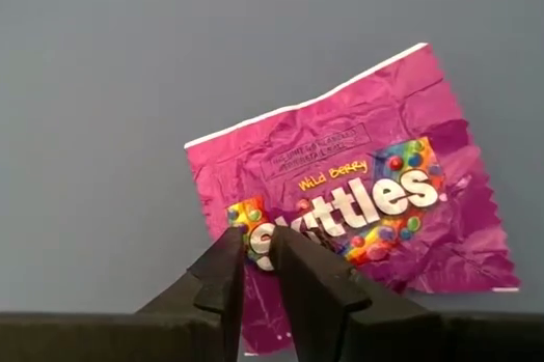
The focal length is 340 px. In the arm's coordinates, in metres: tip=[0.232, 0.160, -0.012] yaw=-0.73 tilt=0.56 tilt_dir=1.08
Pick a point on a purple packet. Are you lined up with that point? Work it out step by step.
Purple packet: pixel (351, 224)
Going straight down, the gripper lands at: (259, 248)
Offset right in the picture ≈ 0.027 m
Offset up in the picture ≈ 0.006 m
Picture right, in the arm's axes = (cos(yaw), sin(yaw)) = (cos(-0.73), sin(-0.73)) = (0.745, -0.667)
Picture up, in the arm's axes = (-sin(yaw), cos(yaw)) = (0.667, 0.745)
Move = offset right * picture right + offset up * picture up = 0.027 * (0.745, -0.667) + 0.006 * (0.667, 0.745) = (0.024, -0.014) m
Target = tip + move = (0.232, 0.160) + (0.024, -0.014) = (0.256, 0.146) m
Distance to move = sqrt(0.024^2 + (-0.014)^2) = 0.028 m
Lined up (within 0.02 m)? 0.028 >= 0.02, so no
